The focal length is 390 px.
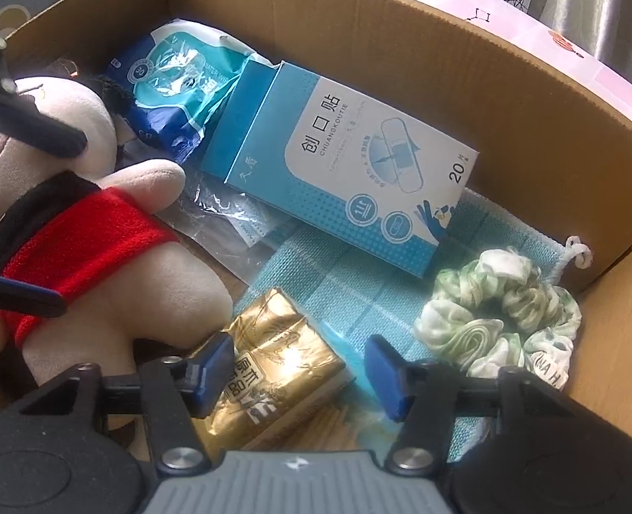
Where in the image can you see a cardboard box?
(397, 36)

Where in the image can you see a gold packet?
(277,367)

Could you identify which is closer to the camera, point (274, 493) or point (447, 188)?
point (274, 493)

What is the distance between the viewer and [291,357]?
0.471 feet

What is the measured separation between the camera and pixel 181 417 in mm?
67

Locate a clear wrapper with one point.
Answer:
[214,215]

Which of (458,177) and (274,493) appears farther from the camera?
(458,177)

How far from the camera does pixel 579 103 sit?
0.146 meters

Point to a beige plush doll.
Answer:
(93,246)

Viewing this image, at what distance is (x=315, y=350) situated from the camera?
14.4 cm

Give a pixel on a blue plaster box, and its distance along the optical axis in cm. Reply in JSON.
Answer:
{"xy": [345, 167], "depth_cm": 20.0}

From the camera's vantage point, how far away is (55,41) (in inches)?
7.73

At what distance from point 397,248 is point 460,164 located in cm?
5.5

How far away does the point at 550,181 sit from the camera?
0.185 m

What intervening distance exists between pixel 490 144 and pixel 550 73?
0.188ft

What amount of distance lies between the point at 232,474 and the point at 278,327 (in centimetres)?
8.9

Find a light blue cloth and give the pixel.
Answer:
(334,277)

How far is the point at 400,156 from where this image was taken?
0.195 m

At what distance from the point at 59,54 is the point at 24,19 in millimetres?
1089

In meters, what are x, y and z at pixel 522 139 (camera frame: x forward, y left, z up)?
(0.181, -0.111, 0.062)

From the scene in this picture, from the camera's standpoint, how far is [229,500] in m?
0.050

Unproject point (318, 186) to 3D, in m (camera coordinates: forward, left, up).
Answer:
(0.203, -0.001, 0.037)

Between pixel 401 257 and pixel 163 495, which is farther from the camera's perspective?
pixel 401 257
